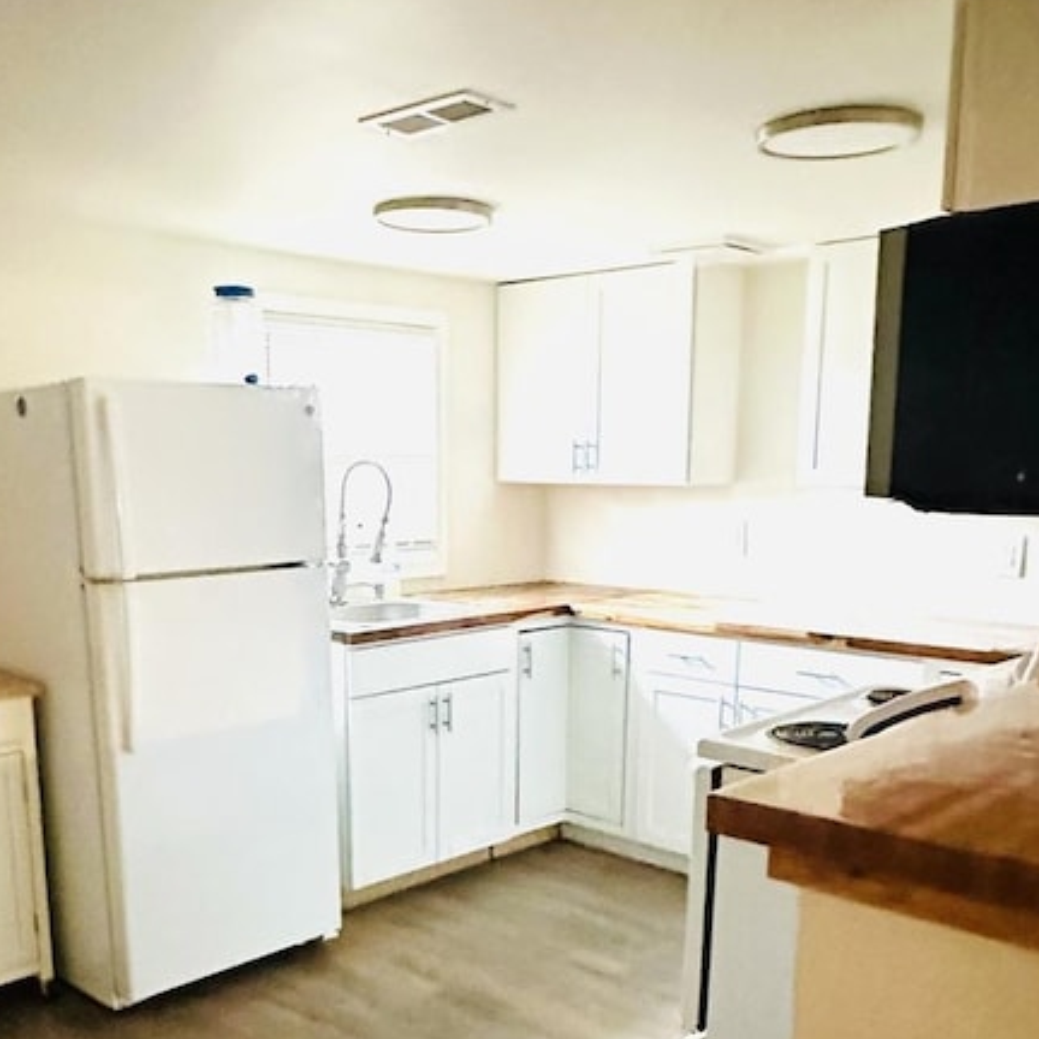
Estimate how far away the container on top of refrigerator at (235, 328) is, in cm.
361.7
